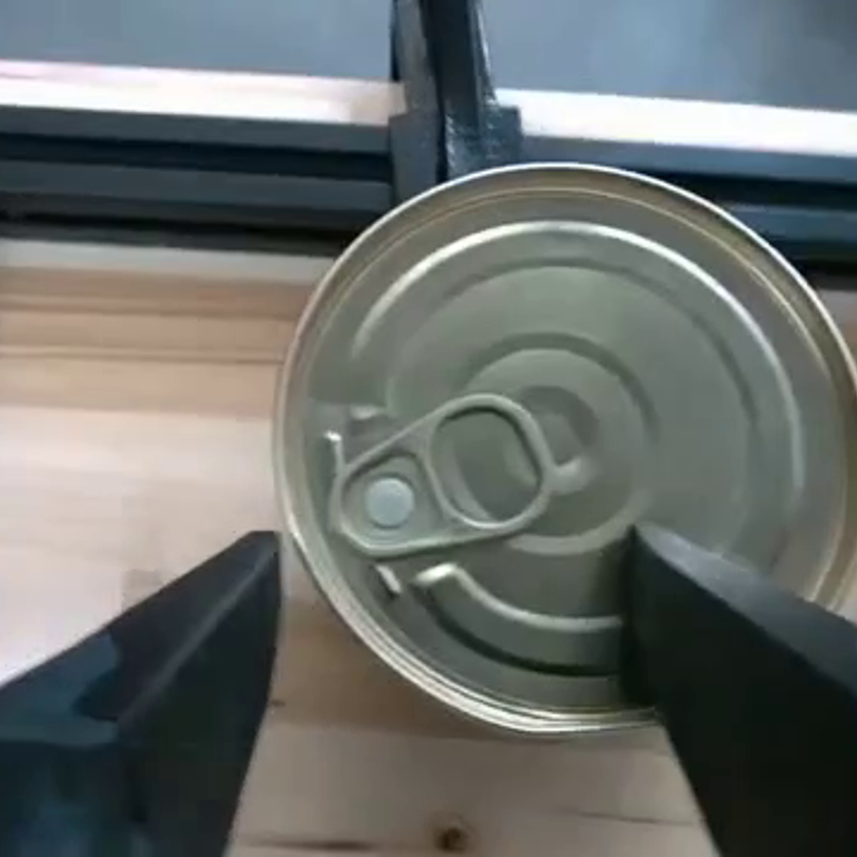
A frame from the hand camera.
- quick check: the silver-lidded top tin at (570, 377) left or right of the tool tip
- right
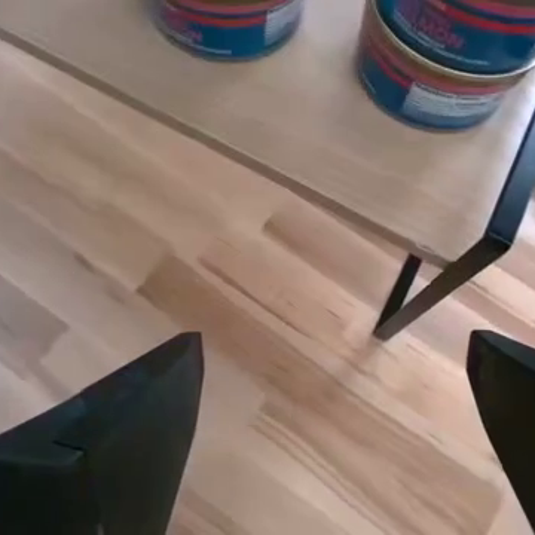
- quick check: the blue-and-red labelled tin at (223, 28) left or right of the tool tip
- left
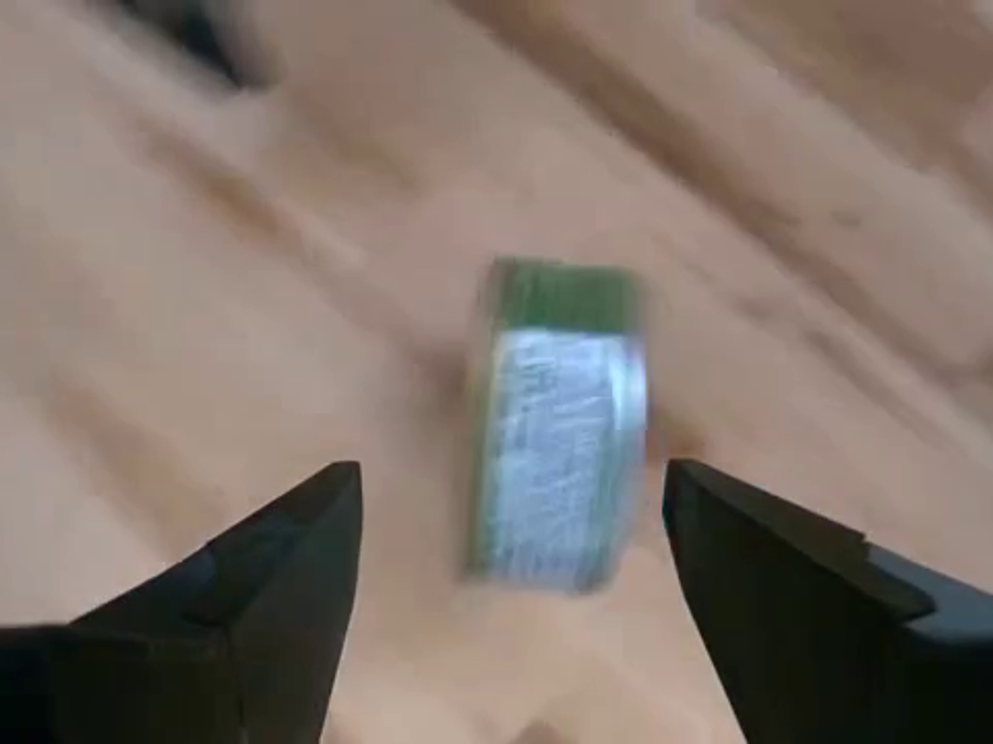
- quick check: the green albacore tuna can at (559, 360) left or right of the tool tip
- right
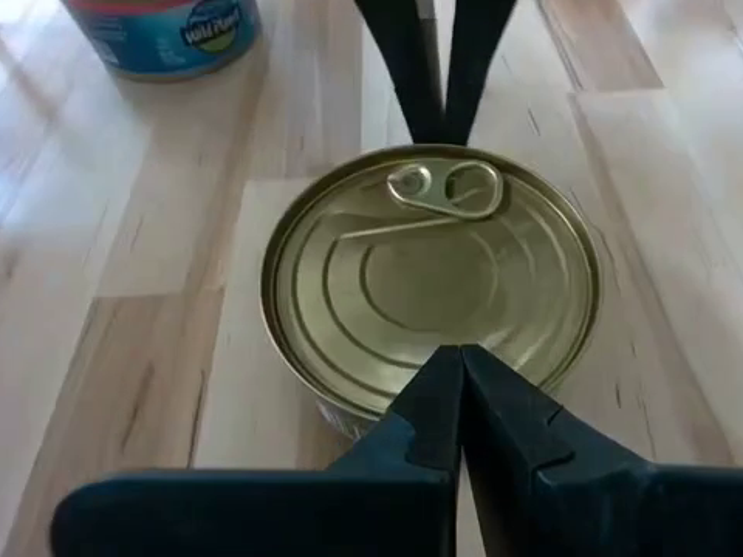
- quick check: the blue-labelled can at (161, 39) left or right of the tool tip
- left
